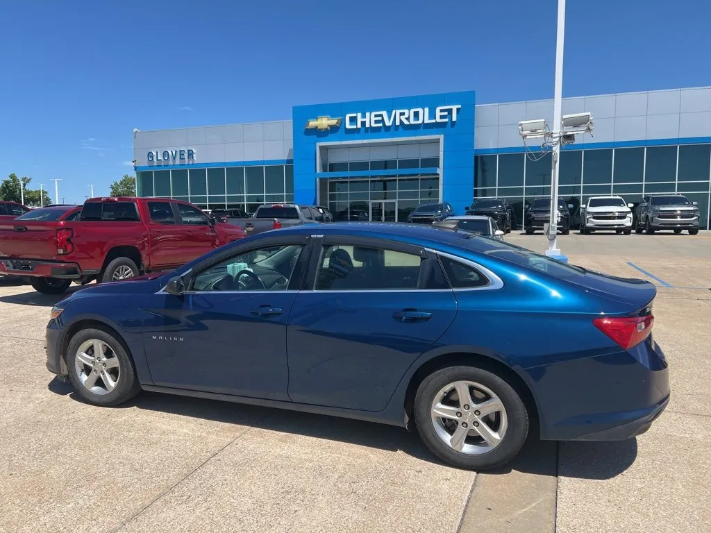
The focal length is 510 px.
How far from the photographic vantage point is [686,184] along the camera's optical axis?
2902 cm

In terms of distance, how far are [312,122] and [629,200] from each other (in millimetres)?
20482

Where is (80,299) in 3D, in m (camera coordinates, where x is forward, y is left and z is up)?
(4.24, 2.31, -0.28)

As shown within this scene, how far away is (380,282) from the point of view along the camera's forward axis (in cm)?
346

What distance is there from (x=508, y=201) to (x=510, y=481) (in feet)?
98.8

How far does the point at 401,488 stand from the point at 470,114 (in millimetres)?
30764

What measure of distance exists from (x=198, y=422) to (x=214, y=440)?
0.39 metres

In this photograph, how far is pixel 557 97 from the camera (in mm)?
14047

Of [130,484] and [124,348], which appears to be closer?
[130,484]

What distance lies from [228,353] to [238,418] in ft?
2.28

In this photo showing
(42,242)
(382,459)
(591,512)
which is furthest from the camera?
(42,242)

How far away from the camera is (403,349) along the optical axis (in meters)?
3.23

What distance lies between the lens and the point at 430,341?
125 inches

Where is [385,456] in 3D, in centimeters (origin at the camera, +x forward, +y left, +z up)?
(344, -21, -129)

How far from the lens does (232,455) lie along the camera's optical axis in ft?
11.3

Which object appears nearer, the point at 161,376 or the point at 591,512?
the point at 591,512

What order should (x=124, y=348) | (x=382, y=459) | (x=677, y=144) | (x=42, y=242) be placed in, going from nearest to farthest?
(x=382, y=459) → (x=124, y=348) → (x=42, y=242) → (x=677, y=144)

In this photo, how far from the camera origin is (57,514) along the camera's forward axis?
9.11ft

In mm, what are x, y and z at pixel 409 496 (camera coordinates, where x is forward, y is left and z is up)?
(2951, -314, -1344)

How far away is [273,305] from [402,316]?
944 mm

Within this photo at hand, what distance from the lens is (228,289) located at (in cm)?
385

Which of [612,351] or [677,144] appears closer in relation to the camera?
[612,351]

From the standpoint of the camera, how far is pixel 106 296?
4.16 m
